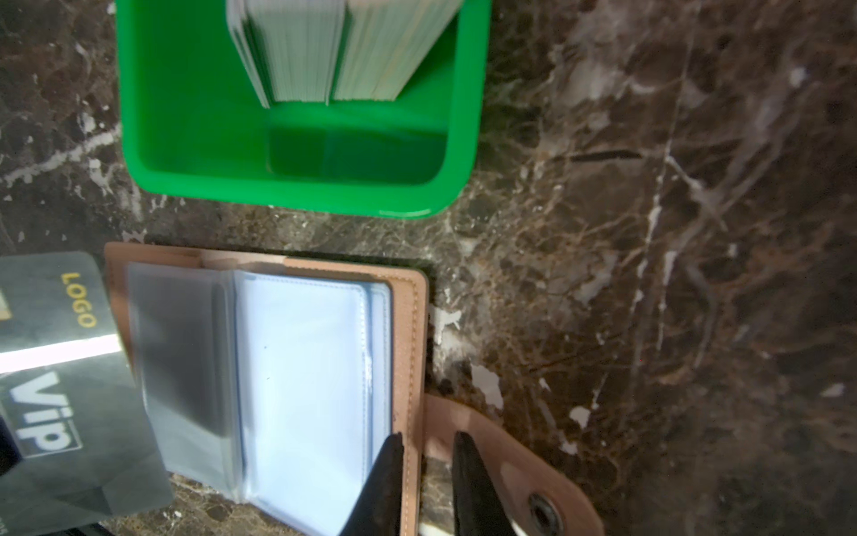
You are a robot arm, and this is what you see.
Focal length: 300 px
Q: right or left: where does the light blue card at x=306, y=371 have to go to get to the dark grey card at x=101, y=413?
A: left
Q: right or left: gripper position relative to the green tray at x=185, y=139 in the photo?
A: right
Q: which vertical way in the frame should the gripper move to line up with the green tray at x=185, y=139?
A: up
